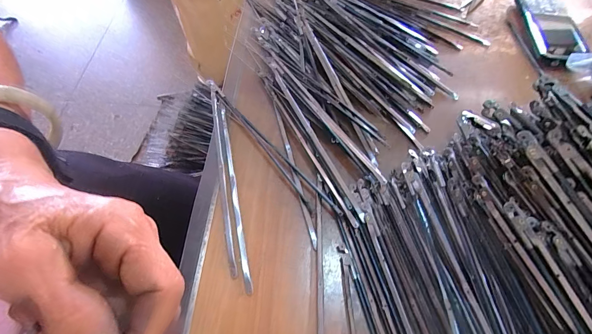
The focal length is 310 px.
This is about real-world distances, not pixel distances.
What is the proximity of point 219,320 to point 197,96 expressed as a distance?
2.624 ft

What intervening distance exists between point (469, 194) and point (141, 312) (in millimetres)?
206

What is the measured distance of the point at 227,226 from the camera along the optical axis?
24.1cm

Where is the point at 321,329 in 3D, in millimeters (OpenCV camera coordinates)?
(18, 113, 215)

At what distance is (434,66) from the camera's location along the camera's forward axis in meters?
0.338

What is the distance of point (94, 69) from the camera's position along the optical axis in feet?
3.910

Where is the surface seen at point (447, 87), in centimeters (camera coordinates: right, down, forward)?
(16.0, -8.4, 32.7)

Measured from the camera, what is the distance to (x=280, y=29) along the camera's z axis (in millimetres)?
359

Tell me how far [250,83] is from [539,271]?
0.923 feet

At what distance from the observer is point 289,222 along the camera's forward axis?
25.2 cm

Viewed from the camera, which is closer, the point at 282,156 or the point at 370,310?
the point at 370,310

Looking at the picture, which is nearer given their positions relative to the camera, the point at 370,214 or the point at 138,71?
the point at 370,214

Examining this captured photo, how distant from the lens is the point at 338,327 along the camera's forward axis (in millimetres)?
215

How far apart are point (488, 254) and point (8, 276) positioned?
254 millimetres

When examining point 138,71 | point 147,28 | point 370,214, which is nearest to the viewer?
point 370,214

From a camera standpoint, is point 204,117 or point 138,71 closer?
point 204,117

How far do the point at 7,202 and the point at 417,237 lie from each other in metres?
0.246

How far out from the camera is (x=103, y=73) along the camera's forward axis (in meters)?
1.187

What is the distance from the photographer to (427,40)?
362 mm

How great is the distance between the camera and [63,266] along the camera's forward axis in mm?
136

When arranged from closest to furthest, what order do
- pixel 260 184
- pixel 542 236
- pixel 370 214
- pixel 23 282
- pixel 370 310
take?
pixel 23 282, pixel 542 236, pixel 370 310, pixel 370 214, pixel 260 184

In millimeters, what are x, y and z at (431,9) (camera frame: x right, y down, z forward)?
(171, -198, 391)

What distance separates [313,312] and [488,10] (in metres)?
0.431
